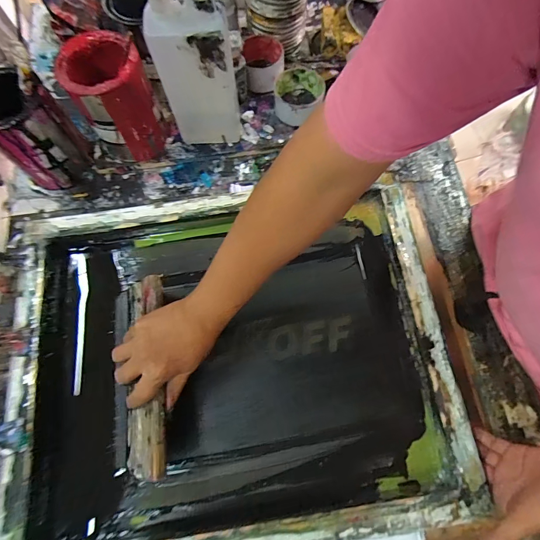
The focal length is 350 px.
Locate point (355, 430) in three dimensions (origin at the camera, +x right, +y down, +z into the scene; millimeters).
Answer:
(113, 213, 455)

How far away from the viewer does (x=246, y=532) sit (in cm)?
38.5

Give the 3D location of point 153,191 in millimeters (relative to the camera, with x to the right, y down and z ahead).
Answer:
(-193, -131, 581)

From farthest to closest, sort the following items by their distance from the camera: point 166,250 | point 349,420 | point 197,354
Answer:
1. point 166,250
2. point 349,420
3. point 197,354

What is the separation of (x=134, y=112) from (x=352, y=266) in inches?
15.23

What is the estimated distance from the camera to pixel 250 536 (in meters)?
0.385

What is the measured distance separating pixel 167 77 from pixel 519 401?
2.116 ft

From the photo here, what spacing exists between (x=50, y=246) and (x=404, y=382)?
537mm

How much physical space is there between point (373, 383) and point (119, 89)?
1.700 feet

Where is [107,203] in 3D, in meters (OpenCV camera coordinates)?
(-0.266, -0.109, 0.573)

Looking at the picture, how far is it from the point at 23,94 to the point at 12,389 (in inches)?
15.24

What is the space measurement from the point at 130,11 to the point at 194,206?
1.053 feet

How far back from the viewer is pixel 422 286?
18.41 inches

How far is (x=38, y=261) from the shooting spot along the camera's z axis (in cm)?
49.7

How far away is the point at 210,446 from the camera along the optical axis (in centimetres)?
45.3

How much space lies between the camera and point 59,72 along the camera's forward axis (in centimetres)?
46.0

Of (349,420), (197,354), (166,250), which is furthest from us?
(166,250)

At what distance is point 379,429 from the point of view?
452mm

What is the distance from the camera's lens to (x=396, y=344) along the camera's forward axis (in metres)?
0.484

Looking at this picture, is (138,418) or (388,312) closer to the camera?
(138,418)

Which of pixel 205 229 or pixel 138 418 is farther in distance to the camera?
pixel 205 229

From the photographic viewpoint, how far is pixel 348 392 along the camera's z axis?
0.473 metres

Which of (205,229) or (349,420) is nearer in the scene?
(349,420)
